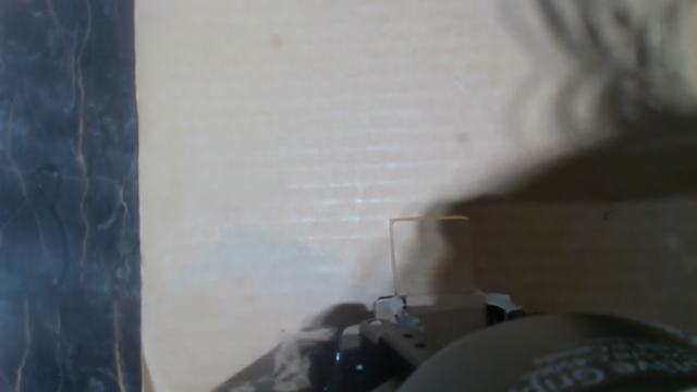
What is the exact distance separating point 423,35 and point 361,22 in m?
0.029

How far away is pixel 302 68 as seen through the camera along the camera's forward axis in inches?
8.98

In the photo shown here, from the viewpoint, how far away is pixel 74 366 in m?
0.232

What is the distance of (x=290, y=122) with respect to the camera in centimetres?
22.8

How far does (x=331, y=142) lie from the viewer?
227mm

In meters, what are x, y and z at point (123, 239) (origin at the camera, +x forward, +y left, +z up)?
(0.233, 0.109, -0.019)

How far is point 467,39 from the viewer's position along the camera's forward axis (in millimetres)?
226

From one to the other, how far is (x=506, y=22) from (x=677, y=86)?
0.270 feet

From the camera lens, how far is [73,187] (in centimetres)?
23.4

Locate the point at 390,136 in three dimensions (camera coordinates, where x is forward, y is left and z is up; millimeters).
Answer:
(226, -16, 29)

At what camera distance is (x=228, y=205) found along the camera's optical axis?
0.747 feet

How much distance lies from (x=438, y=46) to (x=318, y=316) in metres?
0.135

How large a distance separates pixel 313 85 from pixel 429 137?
2.32 inches

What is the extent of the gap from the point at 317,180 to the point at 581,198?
4.71 inches

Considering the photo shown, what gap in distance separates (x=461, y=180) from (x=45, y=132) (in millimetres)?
197

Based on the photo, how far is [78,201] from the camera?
0.234 metres

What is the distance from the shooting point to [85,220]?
9.20 inches

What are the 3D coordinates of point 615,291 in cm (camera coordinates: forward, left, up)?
(22.3, -11.7, -4.1)
